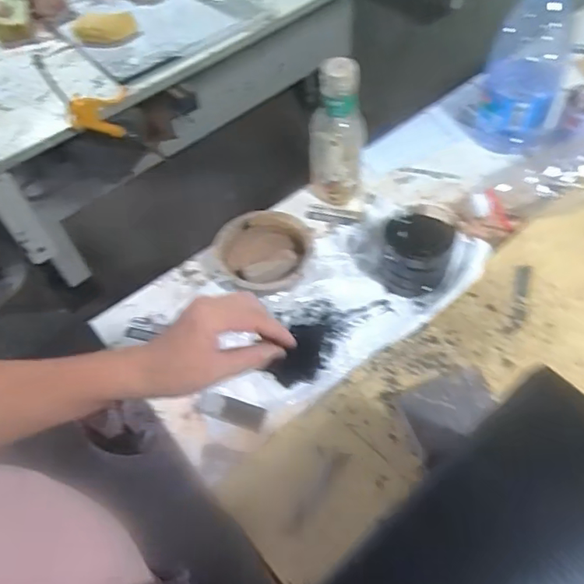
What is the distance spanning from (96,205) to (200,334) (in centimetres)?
178.6

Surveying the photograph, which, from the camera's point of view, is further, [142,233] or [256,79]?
[142,233]

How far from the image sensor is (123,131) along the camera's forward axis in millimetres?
1046

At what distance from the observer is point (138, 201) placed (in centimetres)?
209.0

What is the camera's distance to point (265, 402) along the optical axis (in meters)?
0.627

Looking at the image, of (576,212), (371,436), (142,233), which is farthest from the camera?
(142,233)

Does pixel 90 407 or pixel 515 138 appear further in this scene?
pixel 515 138

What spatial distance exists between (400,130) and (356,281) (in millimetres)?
348

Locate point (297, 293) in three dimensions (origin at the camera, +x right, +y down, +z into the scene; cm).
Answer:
(0.8, 0.3, 70.9)

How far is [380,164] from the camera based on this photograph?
33.79 inches

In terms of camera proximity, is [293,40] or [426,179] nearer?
[426,179]

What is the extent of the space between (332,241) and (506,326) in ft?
0.864

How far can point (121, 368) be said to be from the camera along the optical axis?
1.424 feet

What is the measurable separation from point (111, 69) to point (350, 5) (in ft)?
3.235

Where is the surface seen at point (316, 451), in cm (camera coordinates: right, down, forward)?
(2.6, 17.1, 57.5)

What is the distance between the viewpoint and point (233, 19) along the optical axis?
1.150 m

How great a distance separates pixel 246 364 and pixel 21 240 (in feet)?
2.692

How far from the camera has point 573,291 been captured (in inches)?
26.91

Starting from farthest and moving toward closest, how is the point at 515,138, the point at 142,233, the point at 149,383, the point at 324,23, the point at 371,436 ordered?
the point at 142,233, the point at 324,23, the point at 515,138, the point at 371,436, the point at 149,383

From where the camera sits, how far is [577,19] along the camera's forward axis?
1.094m

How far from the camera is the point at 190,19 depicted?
118.0cm

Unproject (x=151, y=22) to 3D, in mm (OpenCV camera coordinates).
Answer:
(-316, -605, 1202)

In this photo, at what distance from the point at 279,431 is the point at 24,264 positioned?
181.1 centimetres
